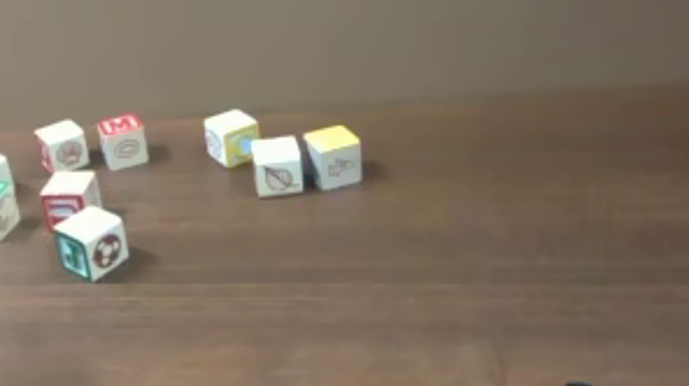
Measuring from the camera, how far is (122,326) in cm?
39.4

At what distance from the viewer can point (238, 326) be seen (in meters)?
0.395

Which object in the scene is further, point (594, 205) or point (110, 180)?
point (110, 180)

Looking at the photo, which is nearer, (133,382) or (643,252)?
(133,382)

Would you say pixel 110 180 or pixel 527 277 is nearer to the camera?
pixel 527 277

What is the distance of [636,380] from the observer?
36.5 cm

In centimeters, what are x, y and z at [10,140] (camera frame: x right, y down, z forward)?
(-28.5, -4.4, 60.6)

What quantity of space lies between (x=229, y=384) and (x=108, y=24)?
1.152 ft

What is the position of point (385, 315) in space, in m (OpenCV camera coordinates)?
(0.018, 0.062, 0.403)

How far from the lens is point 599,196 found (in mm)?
500

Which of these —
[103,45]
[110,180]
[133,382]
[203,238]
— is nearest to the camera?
[133,382]

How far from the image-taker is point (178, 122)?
2.043 ft

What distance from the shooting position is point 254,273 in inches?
17.15

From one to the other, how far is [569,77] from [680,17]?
0.087 metres

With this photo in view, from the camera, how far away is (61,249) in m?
0.434

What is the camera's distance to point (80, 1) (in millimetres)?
575

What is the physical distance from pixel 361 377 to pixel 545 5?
36.4 cm

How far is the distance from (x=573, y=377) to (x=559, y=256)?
0.312 ft

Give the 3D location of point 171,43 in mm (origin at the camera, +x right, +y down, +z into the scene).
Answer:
(-142, -123, 601)

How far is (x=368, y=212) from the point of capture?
1.605 ft

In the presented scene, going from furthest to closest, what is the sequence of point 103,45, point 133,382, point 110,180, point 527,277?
point 103,45
point 110,180
point 527,277
point 133,382

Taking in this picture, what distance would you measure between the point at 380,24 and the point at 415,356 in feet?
1.019

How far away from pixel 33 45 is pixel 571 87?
0.439m
